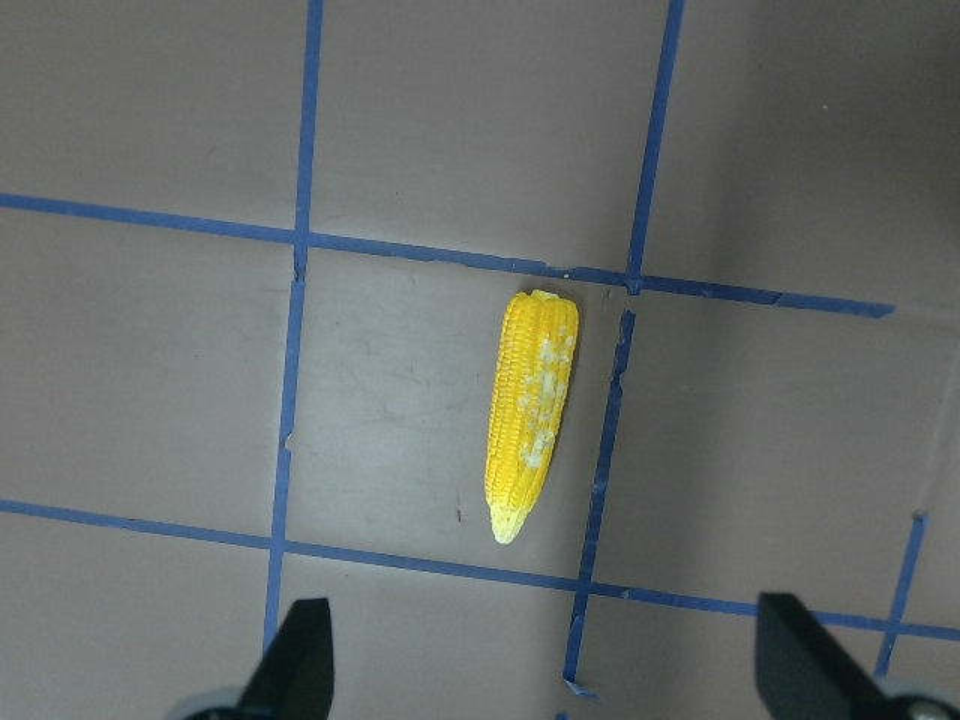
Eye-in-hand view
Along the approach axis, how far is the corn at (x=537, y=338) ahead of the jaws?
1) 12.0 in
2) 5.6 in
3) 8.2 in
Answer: 1)
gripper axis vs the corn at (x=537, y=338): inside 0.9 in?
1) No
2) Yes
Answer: 1)
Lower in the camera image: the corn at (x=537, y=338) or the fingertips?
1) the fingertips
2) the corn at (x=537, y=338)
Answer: 1)
